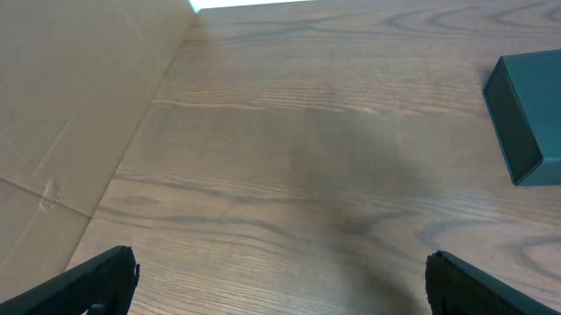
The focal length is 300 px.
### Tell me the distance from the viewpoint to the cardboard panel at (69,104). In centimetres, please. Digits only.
52.0

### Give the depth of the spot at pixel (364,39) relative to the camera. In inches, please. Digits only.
25.2

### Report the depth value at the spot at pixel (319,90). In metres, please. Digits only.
0.600

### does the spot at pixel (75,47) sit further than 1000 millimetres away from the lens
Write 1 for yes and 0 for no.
0

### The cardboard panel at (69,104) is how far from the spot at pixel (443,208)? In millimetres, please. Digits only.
638

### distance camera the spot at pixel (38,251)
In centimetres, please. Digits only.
48.6

